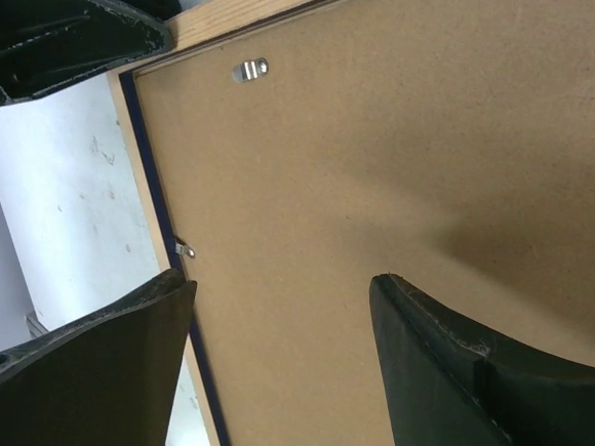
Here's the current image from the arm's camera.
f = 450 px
- greater camera distance (point [30, 293], point [305, 381]): point [30, 293]
- farthest of point [84, 53] and point [101, 192]: point [101, 192]
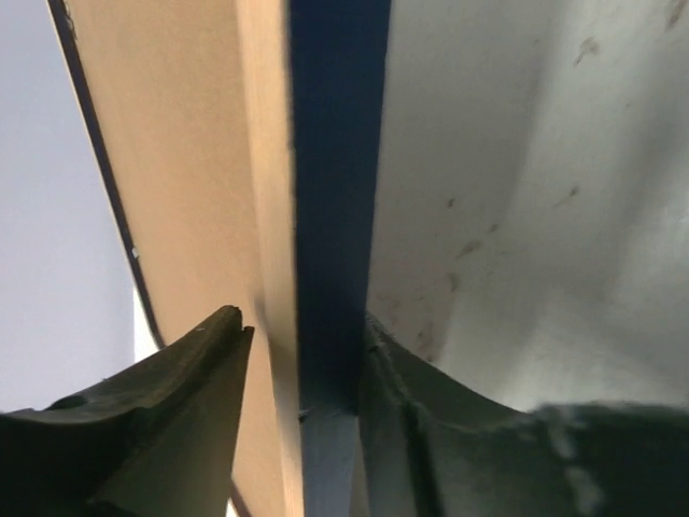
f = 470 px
- greater camera distance (point [314, 313], point [516, 350]): point [516, 350]
- farthest of point [458, 133] and point [62, 371]: point [62, 371]
